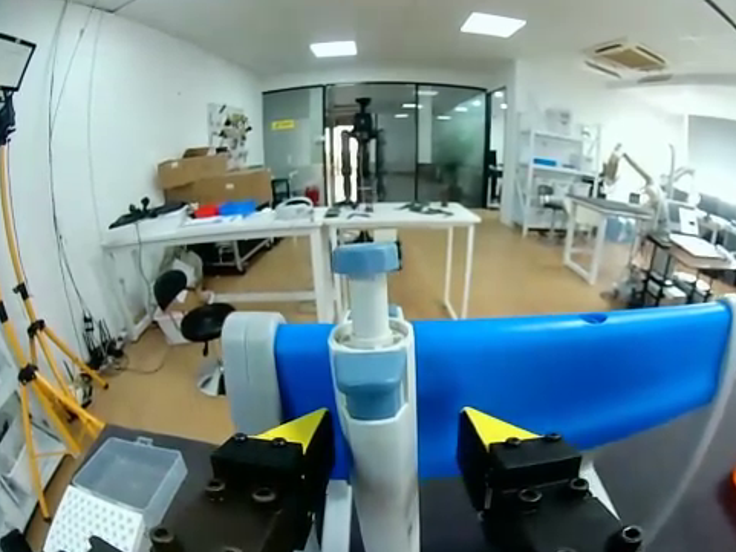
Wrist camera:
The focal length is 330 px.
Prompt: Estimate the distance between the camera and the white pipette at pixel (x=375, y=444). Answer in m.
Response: Roughly 0.085 metres

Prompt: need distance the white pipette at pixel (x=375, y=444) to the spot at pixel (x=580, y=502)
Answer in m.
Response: Roughly 0.061 metres

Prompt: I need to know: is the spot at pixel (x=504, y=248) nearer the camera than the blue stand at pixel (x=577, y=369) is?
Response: No

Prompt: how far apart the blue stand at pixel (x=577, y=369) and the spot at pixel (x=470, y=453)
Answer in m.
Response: Roughly 0.060 metres

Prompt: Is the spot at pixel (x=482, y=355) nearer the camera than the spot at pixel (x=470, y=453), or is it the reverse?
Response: The spot at pixel (x=470, y=453)

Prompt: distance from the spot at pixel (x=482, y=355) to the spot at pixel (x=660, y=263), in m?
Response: Roughly 2.675 metres

